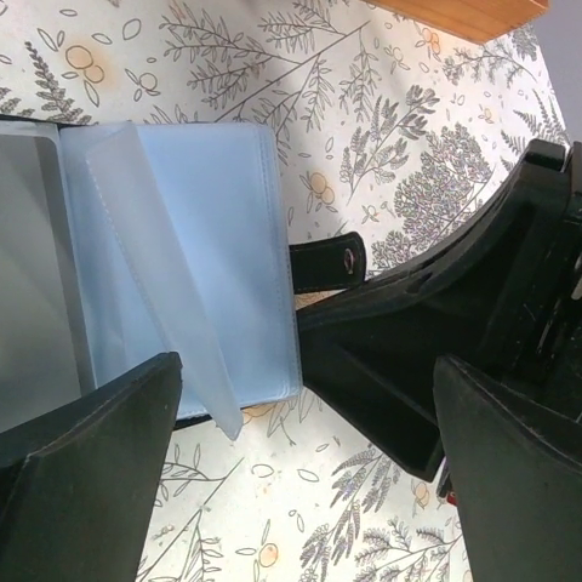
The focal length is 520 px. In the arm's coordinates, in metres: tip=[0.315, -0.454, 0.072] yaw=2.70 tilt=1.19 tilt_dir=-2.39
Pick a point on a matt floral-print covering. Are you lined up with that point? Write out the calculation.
Matt floral-print covering: at (404, 112)
Spot straight below the gripper: (198, 366)
Error right in the picture ≈ 0.119 m
Error up in the picture ≈ 0.144 m
Picture right, in the arm's axes = (cos(yaw), sin(yaw)) = (cos(2.70), sin(2.70)) = (-0.904, 0.427)
Picture up, in the arm's axes = (-sin(yaw), cos(yaw)) = (-0.427, -0.904)
Move = error right × picture right + error up × picture up = 0.119 × (-0.904, 0.427) + 0.144 × (-0.427, -0.904) = (-0.169, -0.079) m
New position = tip + move = (0.315, -0.454) + (-0.169, -0.079) = (0.146, -0.533) m
Length of the move = √((-0.169)² + (-0.079)²) = 0.187 m
Lined up (within 0.02 m)? 0.187 ≥ 0.02, so no
